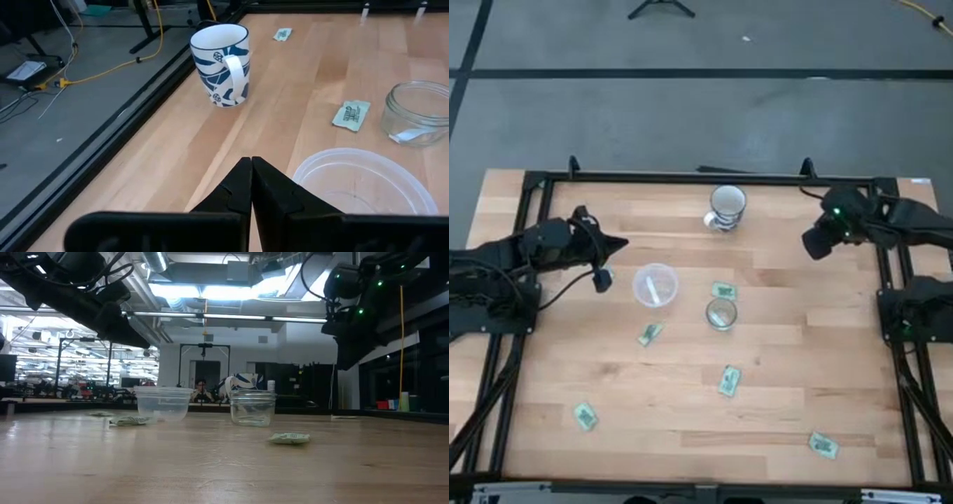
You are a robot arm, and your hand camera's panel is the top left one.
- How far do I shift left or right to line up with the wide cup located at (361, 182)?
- Just about 0.127 metres right.
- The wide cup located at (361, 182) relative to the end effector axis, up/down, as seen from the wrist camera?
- Approximately 0.076 metres down.
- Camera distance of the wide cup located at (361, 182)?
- About 0.230 metres.
